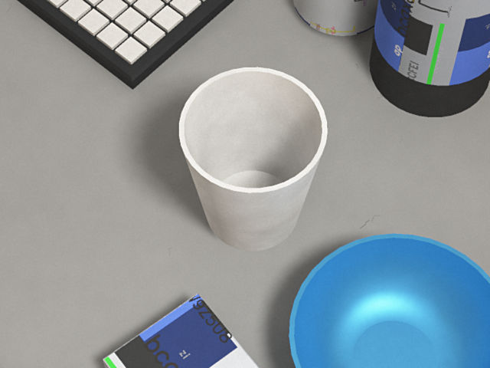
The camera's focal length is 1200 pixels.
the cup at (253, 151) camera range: 0.81 m.
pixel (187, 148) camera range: 0.72 m.
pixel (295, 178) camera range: 0.71 m.
